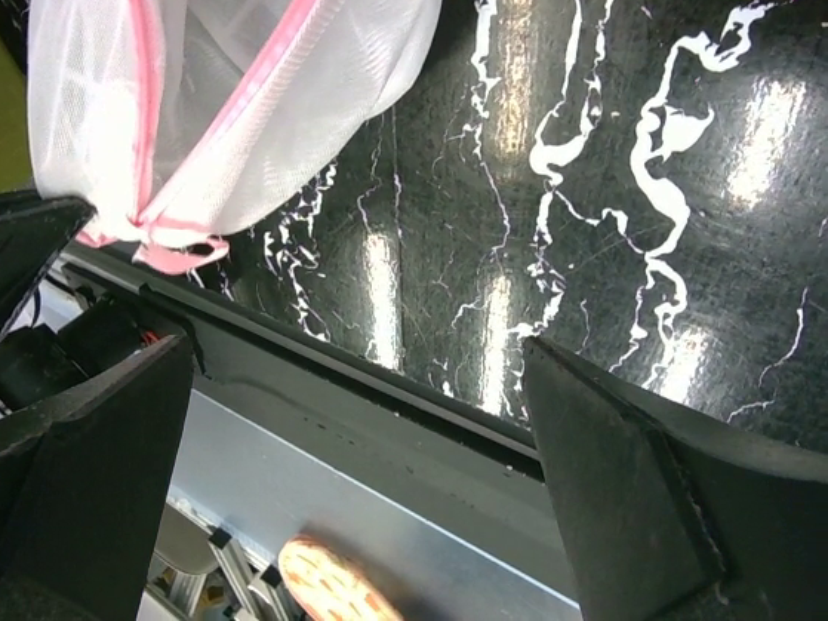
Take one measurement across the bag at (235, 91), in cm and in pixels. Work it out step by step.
Actual span ≈ 16.0 cm
Opposite edges: (28, 91), (405, 91)
Span in pixels = 405 - 28 = 377 px
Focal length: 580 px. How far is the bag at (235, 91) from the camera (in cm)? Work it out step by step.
Depth = focal length · actual span / span in pixels = 580 · 16.0 / 377 = 24.6 cm
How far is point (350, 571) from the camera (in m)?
0.61
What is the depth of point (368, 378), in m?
0.42
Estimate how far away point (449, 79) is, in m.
0.25
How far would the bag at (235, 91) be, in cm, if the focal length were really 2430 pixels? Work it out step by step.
Depth = focal length · actual span / span in pixels = 2430 · 16.0 / 377 = 103.1 cm
